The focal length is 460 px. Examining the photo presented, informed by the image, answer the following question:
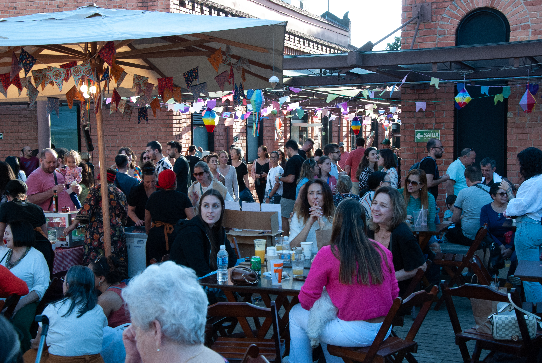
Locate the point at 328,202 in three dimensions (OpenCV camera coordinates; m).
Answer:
(0.59, 0.22, 4.74)

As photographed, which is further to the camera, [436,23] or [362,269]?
[436,23]

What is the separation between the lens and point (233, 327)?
161 inches

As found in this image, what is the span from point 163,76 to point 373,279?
176 inches

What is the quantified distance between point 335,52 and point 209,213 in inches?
632

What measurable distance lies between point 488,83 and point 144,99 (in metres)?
6.13

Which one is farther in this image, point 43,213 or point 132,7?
point 132,7

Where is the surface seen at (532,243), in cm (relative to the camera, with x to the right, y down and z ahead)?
(262, 62, 461)

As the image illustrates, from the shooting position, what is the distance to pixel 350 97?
40.5ft

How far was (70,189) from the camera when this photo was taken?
6.20m

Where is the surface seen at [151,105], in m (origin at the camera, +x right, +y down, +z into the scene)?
(-1.34, -0.86, 5.20)

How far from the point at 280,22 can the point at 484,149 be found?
5732 mm

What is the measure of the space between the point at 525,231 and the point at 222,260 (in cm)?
312

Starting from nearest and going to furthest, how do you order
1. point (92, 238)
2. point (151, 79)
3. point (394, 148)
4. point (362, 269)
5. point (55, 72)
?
point (362, 269)
point (55, 72)
point (92, 238)
point (151, 79)
point (394, 148)

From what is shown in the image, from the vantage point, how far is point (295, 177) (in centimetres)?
773

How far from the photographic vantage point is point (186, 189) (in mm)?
8203

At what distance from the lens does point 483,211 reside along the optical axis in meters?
5.75

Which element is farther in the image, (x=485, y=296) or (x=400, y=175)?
(x=400, y=175)

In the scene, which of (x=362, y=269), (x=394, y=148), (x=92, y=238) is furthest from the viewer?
(x=394, y=148)

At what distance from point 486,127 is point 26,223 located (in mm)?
7230

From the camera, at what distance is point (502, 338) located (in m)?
3.21

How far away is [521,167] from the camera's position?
4723 mm

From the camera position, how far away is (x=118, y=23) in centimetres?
374
